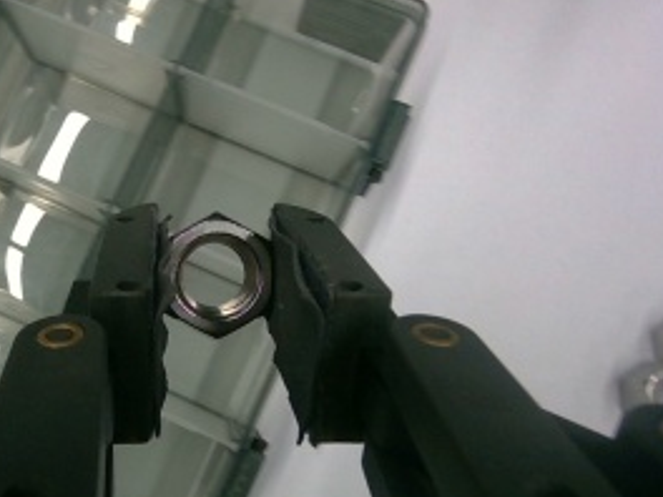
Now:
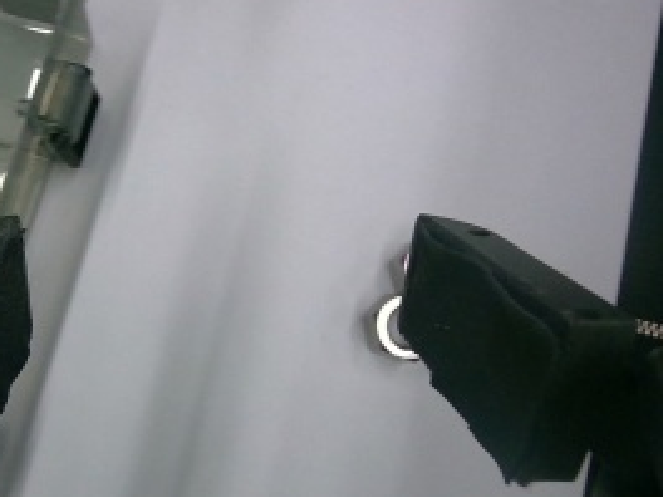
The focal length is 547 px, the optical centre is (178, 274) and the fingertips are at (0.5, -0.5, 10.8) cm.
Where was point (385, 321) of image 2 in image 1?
[653, 387]
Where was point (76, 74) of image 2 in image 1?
[403, 114]
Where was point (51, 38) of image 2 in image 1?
[380, 77]
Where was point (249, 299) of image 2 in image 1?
[510, 345]
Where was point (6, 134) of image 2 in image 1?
[325, 166]
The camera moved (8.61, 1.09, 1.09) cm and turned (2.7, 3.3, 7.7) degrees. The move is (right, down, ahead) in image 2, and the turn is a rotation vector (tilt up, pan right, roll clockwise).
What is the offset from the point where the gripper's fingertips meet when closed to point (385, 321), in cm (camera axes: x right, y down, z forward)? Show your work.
In image 1: (653, 387)
Lens distortion: small
With the camera's turn undone = (653, 387) rotated by (-2.7, -3.3, -7.7) degrees = (616, 348)
Disparity in x = 616 - 385 = 231 px
Pixels from centre = 616 - 178 = 438 px
Depth = (focal length × move right - pixels from centre × move ahead) / disparity = (547 × 8.61 - 438 × 1.09) / 231 = (4709.67 - 477.42) / 231 = 4232.25 / 231 = 18.3 cm
Right of the camera = (x - centre x) × depth / focal length = (385 - 178) × 18.3 / 547 = 6.9 cm
Down from the camera = (y - centre y) × depth / focal length = (321 - 274) × 18.3 / 547 = 1.6 cm
Offset = (right, down, depth) - fingertips = (6.9, 1.6, 18.3) - (0.5, -0.5, 10.8) = (6.4, 2.1, 7.5) cm
Is that point where the fingertips would close? no
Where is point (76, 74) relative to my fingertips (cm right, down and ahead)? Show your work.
In image 1: (403, 114)
Lens distortion: small
With the camera's turn undone = (403, 114) rotated by (-2.7, -3.3, -7.7) degrees = (344, 119)
Disparity in x = 344 - 76 = 268 px
Pixels from centre = 344 - 178 = 166 px
Depth = (focal length × move right - pixels from centre × move ahead) / disparity = (547 × 8.61 - 166 × 1.09) / 268 = (4709.67 - 180.94) / 268 = 4528.73 / 268 = 16.9 cm
Right of the camera = (x - centre x) × depth / focal length = (76 - 178) × 16.9 / 547 = -3.2 cm
Down from the camera = (y - centre y) × depth / focal length = (74 - 274) × 16.9 / 547 = -6.2 cm
Offset = (right, down, depth) - fingertips = (-3.2, -6.2, 16.9) - (0.5, -0.5, 10.8) = (-3.7, -5.7, 6.1) cm
Is that point where the fingertips would close? no
